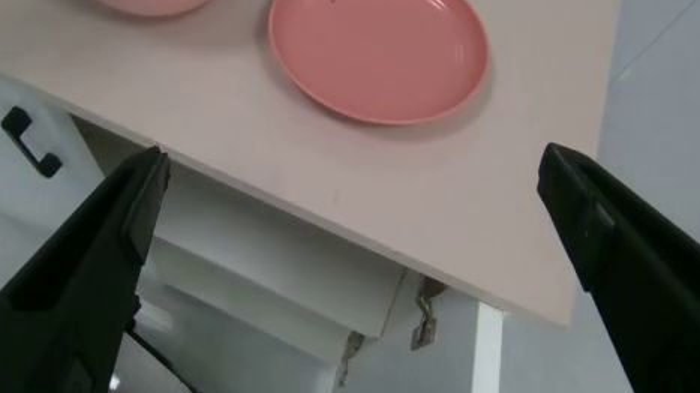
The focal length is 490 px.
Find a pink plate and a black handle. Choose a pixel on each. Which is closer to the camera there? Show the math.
Pink plate: pixel (378, 38), depth: about 38.7 cm
Black handle: pixel (15, 123), depth: about 44.5 cm
Comparison: 38.7 < 44.5
Closer: pink plate
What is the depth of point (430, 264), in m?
0.308
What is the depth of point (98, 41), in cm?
35.8
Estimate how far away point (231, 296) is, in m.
0.905
